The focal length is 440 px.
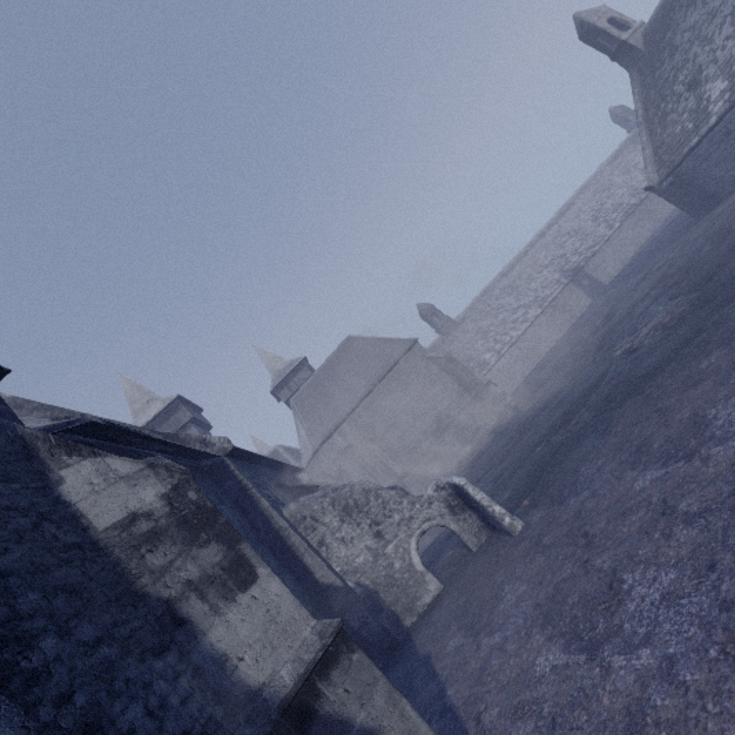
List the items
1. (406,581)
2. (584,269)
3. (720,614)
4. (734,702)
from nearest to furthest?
(734,702), (720,614), (406,581), (584,269)

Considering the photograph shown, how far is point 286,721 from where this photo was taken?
160 inches

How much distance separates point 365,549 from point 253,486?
366 cm

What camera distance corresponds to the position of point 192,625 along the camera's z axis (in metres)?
4.30

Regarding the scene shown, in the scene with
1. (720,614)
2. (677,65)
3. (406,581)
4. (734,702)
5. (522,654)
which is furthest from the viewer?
(677,65)

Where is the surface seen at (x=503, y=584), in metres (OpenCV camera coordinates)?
(2.67, 4.31, 8.99)

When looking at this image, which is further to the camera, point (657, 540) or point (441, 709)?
point (441, 709)

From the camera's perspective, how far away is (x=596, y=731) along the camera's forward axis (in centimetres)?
441

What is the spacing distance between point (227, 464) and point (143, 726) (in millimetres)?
9970

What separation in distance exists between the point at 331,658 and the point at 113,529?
2.70 metres

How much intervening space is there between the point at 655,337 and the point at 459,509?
784 cm

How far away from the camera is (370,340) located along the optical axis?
3222 centimetres

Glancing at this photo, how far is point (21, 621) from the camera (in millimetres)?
2887

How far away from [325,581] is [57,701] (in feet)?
32.5

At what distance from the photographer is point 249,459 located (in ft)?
49.3

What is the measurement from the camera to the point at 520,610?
753 cm

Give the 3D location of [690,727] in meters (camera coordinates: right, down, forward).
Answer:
(2.56, 2.87, 3.71)

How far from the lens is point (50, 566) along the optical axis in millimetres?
3543

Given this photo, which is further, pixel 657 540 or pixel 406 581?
pixel 406 581

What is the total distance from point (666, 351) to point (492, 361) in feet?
97.3

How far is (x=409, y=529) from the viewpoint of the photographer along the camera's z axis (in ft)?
41.2

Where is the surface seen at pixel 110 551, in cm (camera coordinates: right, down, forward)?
(-265, 189, 439)
